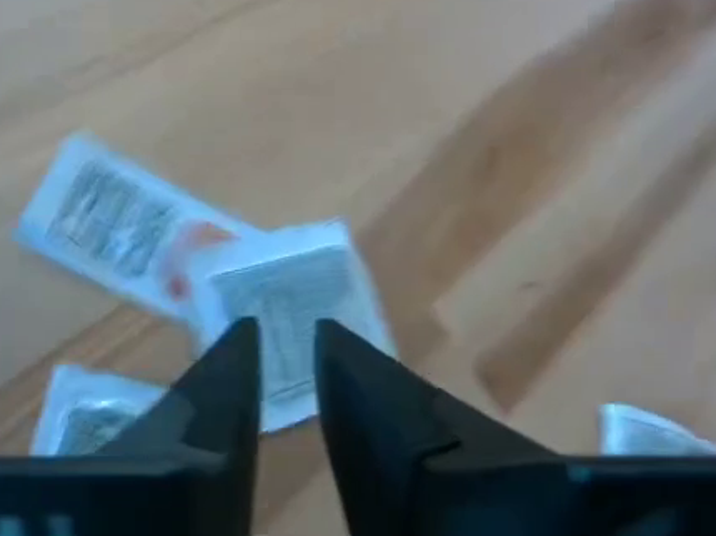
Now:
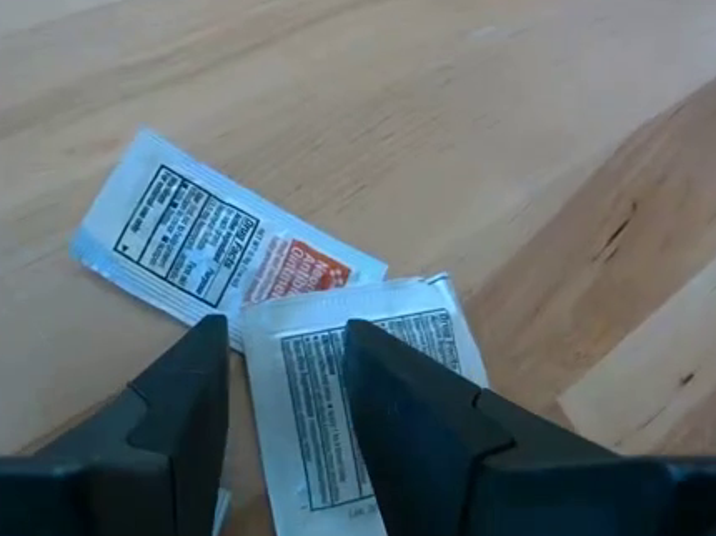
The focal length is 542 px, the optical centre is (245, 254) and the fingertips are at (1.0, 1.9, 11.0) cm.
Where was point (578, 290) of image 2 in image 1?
[449, 220]
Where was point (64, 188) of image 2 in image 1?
[7, 185]
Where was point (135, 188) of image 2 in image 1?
[69, 184]
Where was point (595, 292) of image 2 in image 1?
[461, 221]
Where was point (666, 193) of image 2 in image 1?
[517, 141]
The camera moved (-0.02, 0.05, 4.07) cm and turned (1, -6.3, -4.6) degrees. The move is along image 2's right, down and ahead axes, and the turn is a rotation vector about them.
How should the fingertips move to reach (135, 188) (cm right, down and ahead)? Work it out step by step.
Match in image 1: (69, 184)
Lens distortion: small
Without the rotation = (69, 184) rotated by (-1, 6.3, 4.6) degrees = (139, 184)
Shift in x = 139 - 135 = 4 px, too small to triangulate
Depth ~ 11.1 cm
Right of the camera = (x - centre x) * depth / focal length = (135 - 245) * 11.1 / 542 = -2.3 cm
Down from the camera = (y - centre y) * depth / focal length = (188 - 254) * 11.1 / 542 = -1.4 cm
Offset = (right, down, depth) - fingertips = (-2.3, -1.4, 11.1) - (1.0, 1.9, 11.0) = (-3.3, -3.3, 0.1) cm
Between the fingers? no
